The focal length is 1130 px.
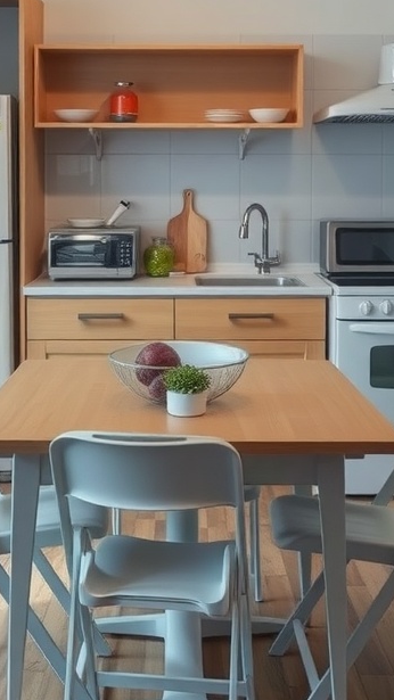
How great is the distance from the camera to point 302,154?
16.9 ft

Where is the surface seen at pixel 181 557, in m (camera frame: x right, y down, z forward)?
(-0.03, 0.47, 2.54)

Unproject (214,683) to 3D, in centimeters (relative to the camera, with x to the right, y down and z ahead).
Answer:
(4, 77, 262)

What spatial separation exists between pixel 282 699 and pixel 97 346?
7.04 feet

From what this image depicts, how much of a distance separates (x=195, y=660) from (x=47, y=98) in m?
3.01

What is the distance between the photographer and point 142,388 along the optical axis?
269cm

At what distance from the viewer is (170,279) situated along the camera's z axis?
492 cm

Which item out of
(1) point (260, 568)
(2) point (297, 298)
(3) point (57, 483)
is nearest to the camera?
(3) point (57, 483)

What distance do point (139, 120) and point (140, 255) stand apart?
614mm

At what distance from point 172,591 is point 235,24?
336 cm

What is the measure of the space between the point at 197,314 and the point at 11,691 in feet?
7.65

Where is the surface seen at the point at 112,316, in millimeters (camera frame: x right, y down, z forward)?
(-348, -136, 4607)

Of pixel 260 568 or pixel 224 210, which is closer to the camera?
pixel 260 568

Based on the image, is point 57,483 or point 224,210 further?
point 224,210

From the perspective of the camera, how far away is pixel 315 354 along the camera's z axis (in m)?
4.62

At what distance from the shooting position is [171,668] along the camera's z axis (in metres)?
2.79

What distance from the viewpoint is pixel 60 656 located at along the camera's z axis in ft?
8.60

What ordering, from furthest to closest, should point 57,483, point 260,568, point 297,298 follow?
point 297,298 > point 260,568 > point 57,483

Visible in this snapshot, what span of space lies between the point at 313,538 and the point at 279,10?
3.11 meters

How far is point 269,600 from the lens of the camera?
3470 millimetres

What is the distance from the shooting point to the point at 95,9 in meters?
5.04

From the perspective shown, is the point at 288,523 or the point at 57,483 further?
the point at 288,523

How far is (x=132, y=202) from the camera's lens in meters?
5.18
